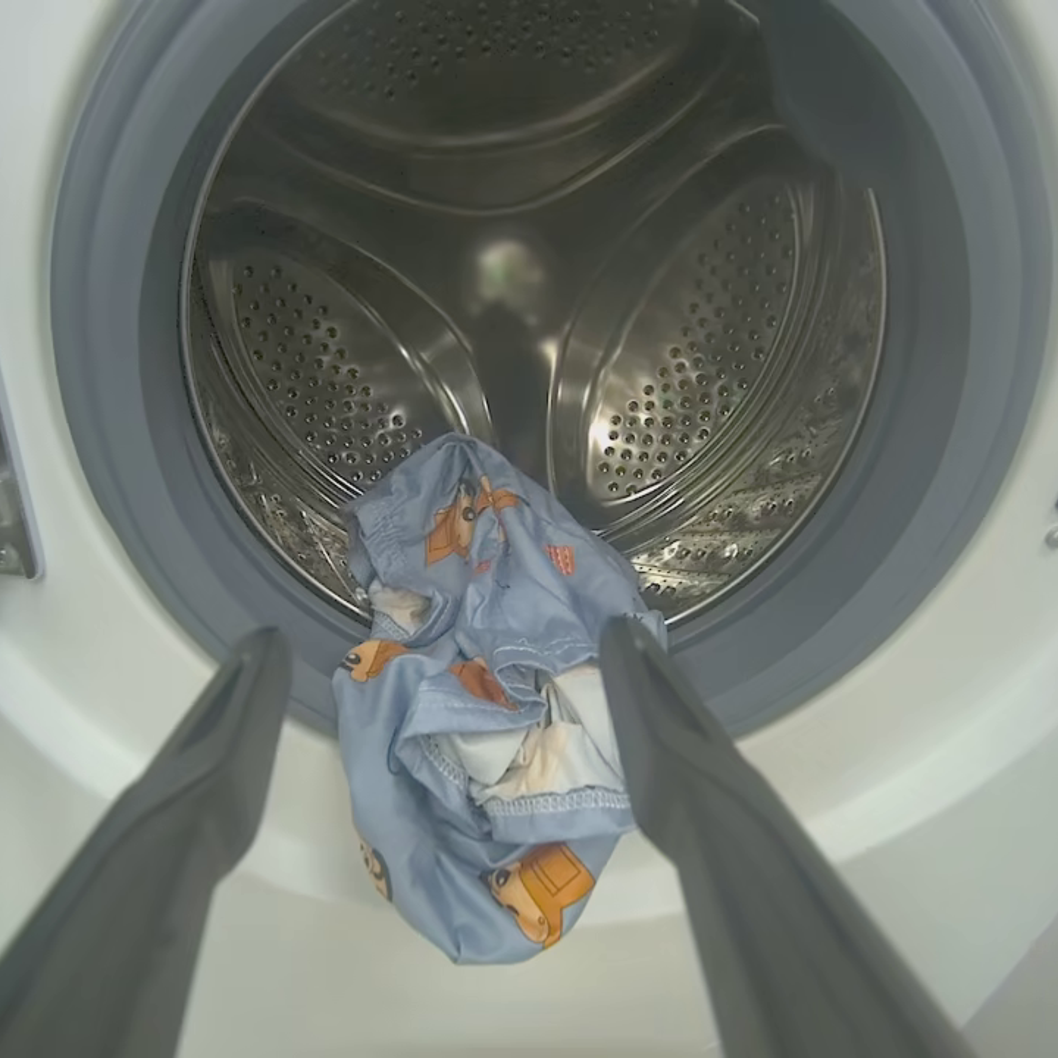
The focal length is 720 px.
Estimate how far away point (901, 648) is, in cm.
29.4
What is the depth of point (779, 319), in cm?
58.7
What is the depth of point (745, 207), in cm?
54.6
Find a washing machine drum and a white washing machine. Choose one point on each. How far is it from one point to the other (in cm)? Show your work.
Washing machine drum: pixel (560, 229), depth ~ 55.1 cm
White washing machine: pixel (977, 548), depth ~ 27.2 cm
Difference in the image plane ~ 27.9 cm
Depth difference = 55.1 - 27.2 = 27.9 cm
Distance = sqrt(difference in the image plane**2 + depth difference**2) = sqrt(27.9**2 + 27.9**2) = 39.5 cm
